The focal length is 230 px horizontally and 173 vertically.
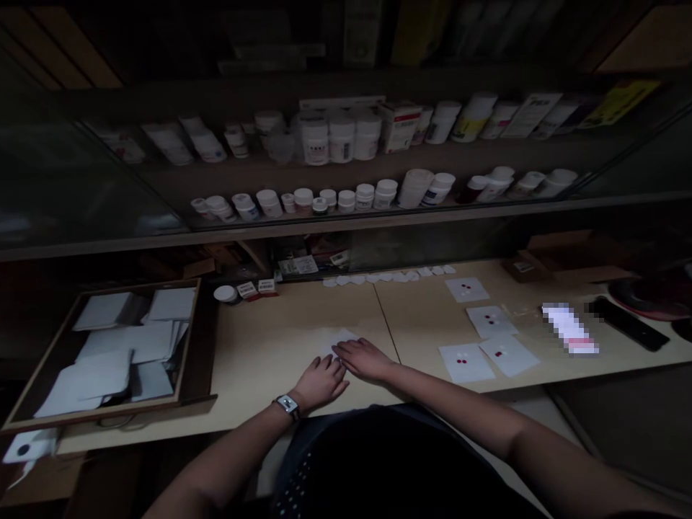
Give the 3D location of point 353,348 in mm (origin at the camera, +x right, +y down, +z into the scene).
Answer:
(15, 267, 519)

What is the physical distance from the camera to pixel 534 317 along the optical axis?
652mm

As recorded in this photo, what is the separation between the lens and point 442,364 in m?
0.57

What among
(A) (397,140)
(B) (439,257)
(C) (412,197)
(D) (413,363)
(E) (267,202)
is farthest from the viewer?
(B) (439,257)

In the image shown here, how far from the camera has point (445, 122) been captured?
37.9 centimetres

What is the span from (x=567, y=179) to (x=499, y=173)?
15.4 centimetres

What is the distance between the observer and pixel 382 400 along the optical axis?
0.87 meters

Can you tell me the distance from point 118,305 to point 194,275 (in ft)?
0.63

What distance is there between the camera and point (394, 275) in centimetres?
70.9

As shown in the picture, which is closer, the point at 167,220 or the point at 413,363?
the point at 167,220

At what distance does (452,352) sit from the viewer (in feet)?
1.92

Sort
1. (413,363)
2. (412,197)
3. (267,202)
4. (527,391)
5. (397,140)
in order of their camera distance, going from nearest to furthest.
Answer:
(397,140), (267,202), (412,197), (413,363), (527,391)

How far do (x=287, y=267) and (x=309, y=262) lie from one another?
0.228 ft

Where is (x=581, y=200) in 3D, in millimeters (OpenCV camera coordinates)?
(462, -155, 477)

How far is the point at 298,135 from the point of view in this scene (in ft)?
1.05

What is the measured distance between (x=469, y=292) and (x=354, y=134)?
62.2 cm

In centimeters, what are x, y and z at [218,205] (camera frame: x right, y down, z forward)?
(-23.0, -12.7, 39.4)

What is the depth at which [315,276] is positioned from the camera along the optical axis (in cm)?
68.6

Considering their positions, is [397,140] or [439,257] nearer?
[397,140]

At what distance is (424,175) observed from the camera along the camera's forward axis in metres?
0.41

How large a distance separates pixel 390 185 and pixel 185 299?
1.975 ft

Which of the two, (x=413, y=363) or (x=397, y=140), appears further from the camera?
(x=413, y=363)

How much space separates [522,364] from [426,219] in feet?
1.73
